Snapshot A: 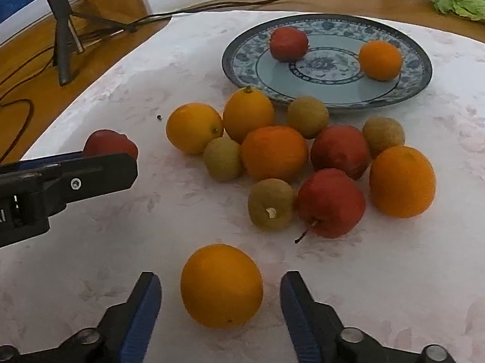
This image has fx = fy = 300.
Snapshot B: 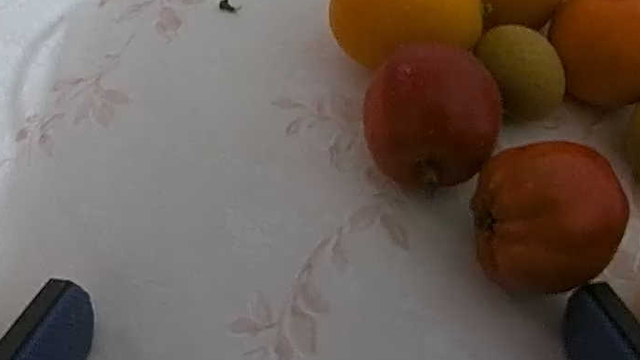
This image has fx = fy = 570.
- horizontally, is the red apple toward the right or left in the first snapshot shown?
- left
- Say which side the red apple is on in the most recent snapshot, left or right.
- right
